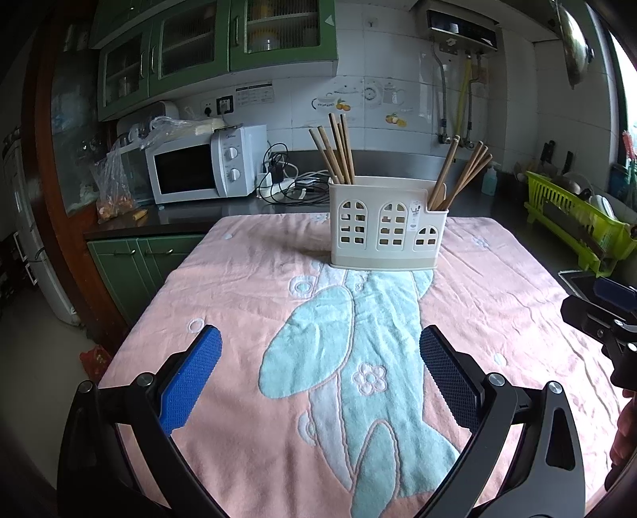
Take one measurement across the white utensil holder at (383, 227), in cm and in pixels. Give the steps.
Actual size ≈ 15.8 cm
Edges: (386, 270), (389, 177)
Apparent size = √((389 − 386)² + (270 − 177)²) = 93 px
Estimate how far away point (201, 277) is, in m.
0.395
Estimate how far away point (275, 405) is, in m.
0.210
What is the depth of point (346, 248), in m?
0.399
